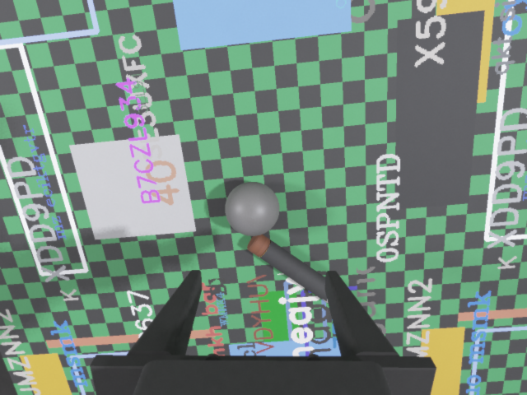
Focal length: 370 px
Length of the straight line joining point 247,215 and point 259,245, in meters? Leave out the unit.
0.042
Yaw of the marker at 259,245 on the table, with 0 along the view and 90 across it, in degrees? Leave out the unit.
58
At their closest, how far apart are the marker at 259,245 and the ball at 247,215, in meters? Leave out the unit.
0.007
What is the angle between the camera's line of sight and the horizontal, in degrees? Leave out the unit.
71
